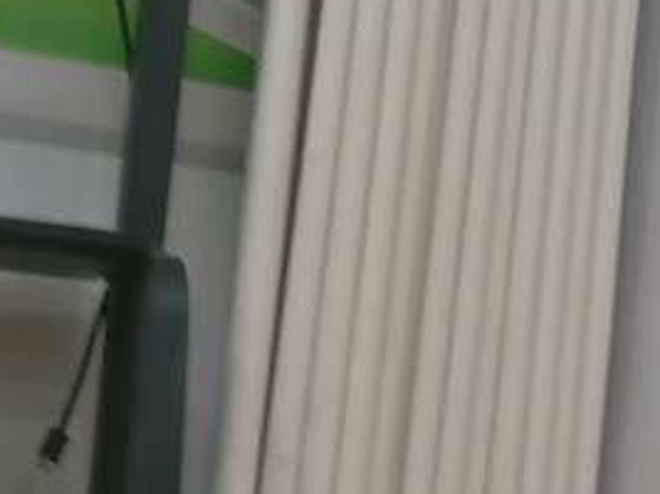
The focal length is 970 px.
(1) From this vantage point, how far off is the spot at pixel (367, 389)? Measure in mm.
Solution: Roughly 878 millimetres
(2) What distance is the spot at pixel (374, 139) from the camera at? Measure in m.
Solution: Roughly 0.900 metres
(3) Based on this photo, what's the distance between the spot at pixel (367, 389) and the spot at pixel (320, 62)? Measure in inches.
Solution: Roughly 11.5 inches
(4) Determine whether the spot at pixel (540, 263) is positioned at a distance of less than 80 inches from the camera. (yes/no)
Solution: Yes
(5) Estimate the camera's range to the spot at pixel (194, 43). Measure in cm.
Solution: Roughly 98.8 centimetres
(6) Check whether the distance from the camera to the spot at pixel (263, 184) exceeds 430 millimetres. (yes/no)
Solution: Yes
